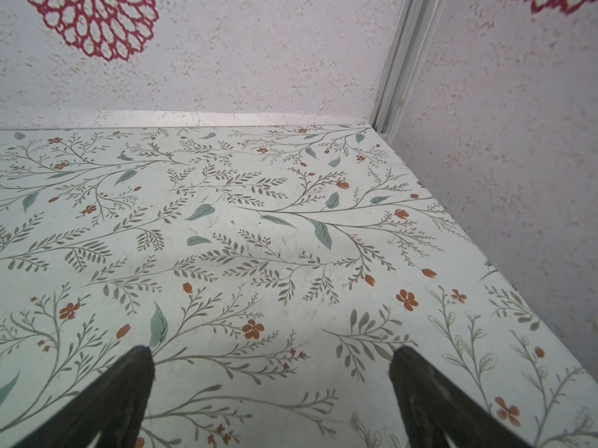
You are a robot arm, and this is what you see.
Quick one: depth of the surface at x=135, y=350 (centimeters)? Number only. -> 8.3
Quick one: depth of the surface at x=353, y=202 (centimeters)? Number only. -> 30.1
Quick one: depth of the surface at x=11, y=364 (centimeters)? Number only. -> 14.5
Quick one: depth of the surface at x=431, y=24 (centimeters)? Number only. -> 38.0
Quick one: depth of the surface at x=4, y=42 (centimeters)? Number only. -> 30.9
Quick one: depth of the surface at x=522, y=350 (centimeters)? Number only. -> 20.2
